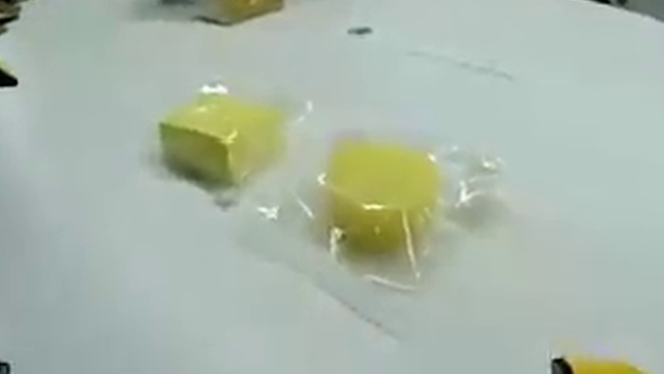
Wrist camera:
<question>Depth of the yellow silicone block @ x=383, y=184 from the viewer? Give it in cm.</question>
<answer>28.5 centimetres.</answer>
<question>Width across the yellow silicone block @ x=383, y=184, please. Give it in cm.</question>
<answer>6.9 centimetres.</answer>
